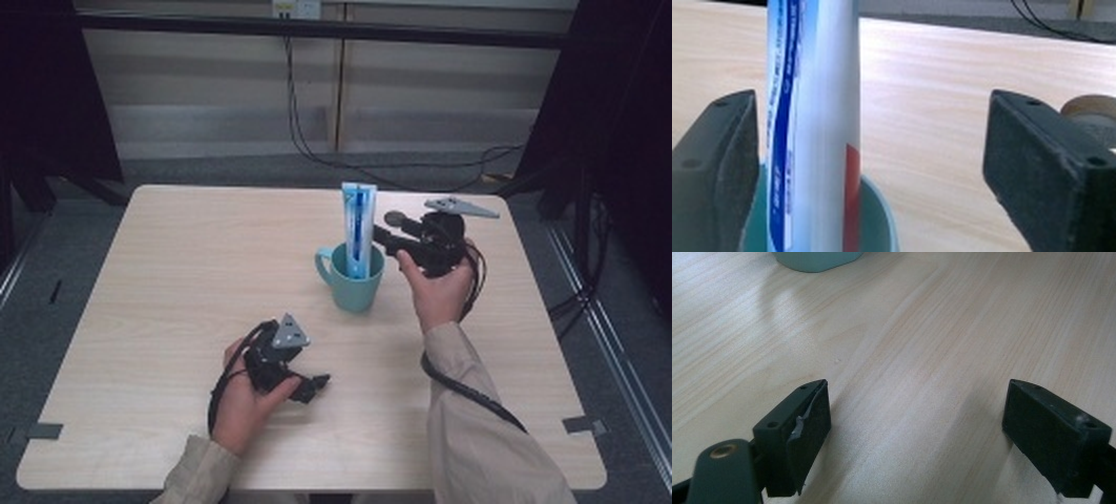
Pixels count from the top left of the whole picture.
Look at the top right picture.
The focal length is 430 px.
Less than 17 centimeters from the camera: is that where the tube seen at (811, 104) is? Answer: yes
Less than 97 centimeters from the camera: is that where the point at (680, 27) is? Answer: yes
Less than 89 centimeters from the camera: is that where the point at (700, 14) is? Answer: yes
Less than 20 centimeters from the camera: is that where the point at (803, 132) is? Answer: yes
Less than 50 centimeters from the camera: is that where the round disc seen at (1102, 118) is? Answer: yes
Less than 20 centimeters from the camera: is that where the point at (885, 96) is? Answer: no
